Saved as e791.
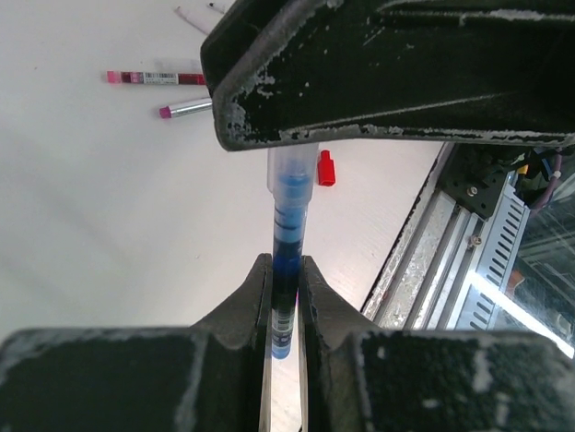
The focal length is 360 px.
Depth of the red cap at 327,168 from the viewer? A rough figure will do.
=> From where the picture was taken, the red cap at 327,168 is about 341 millimeters away.
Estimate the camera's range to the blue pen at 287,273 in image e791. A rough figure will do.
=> The blue pen at 287,273 in image e791 appears at a camera distance of 122 millimeters.
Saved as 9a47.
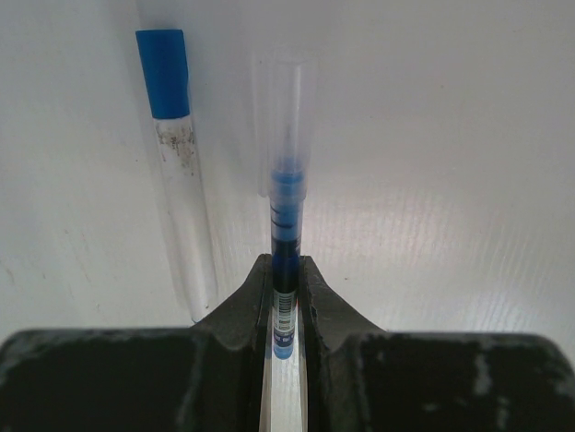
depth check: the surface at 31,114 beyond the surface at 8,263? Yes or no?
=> No.
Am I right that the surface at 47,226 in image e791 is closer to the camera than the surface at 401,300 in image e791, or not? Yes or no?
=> Yes.
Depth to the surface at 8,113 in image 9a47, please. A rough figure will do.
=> Along the camera's viewing axis, the surface at 8,113 in image 9a47 is 150 millimeters out.
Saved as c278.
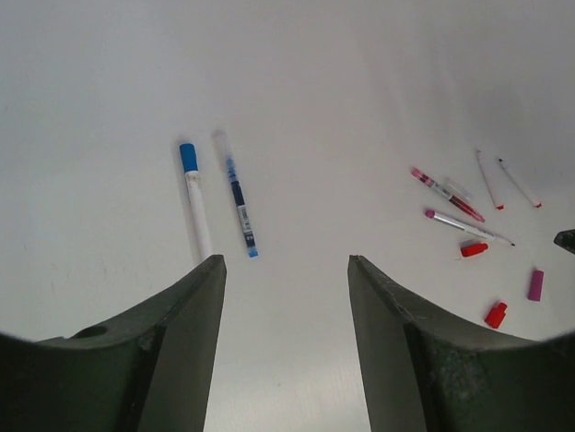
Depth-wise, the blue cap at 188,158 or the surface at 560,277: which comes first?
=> Comparing how far the blue cap at 188,158 and the surface at 560,277 are from the camera, the nearer is the blue cap at 188,158.
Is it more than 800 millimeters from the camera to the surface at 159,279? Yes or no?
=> No.
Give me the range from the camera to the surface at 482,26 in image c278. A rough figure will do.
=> The estimated depth of the surface at 482,26 in image c278 from the camera is 521 millimeters.
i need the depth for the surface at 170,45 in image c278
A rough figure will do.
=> The range from the camera to the surface at 170,45 in image c278 is 413 millimeters.
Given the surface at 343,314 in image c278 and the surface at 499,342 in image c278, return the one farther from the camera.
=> Of the surface at 343,314 in image c278 and the surface at 499,342 in image c278, the one with the larger depth is the surface at 343,314 in image c278.
